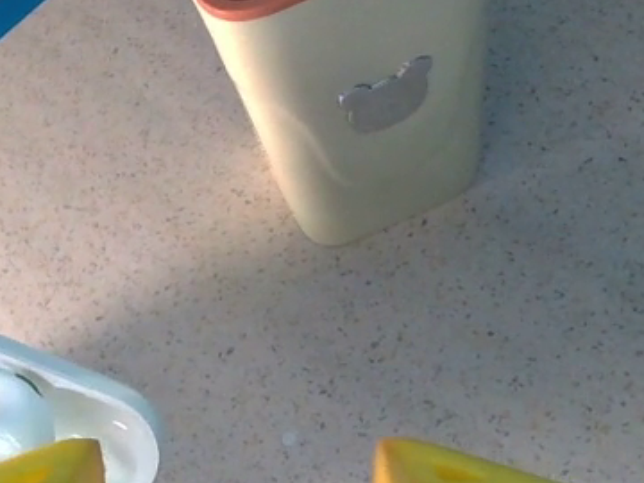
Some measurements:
**Question:** Depth-wise, the case located at <93, 421> or the spot at pixel <303, 433>: which comes first?
**Answer:** the case located at <93, 421>

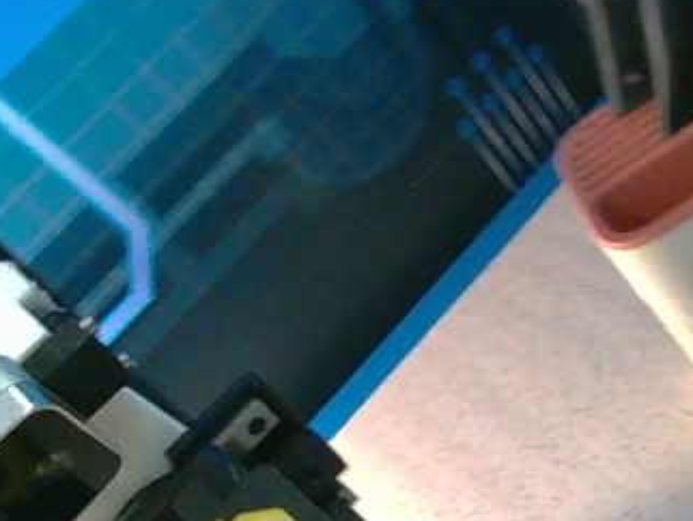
**Question:** Depth-wise, the spot at pixel <132, 26> or the spot at pixel <366, 360>: which comes first?
**Answer:** the spot at pixel <132, 26>

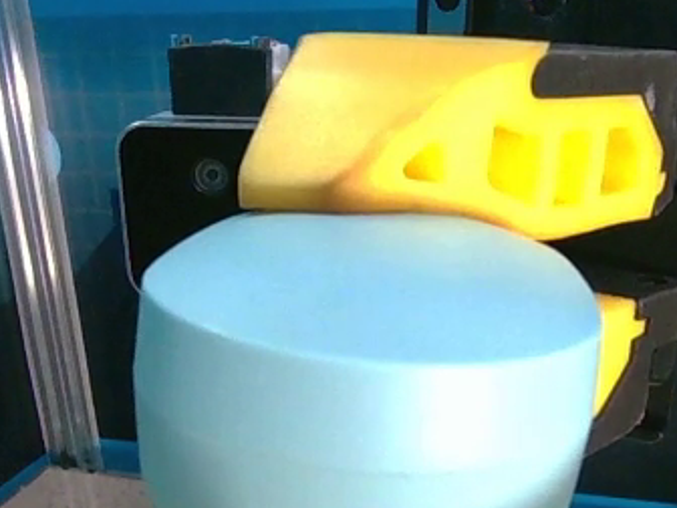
**Question:** Depth-wise, the pale blue case located at <367, 430> or the spot at pixel <543, 154>: which comes first?
**Answer:** the pale blue case located at <367, 430>

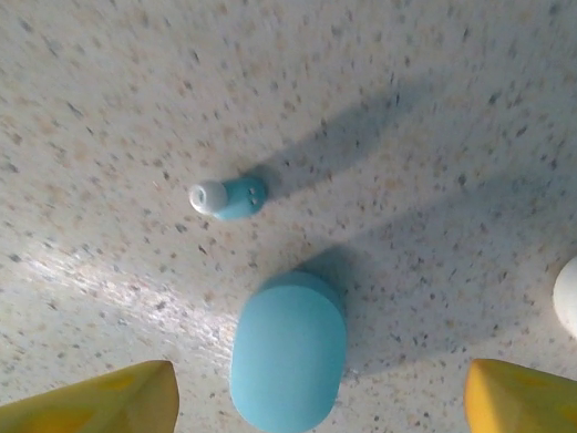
**Question:** Depth-wise, the spot at pixel <76, 250> or the earbud there located at <222, 197>: which comes first?
**Answer:** the earbud there located at <222, 197>

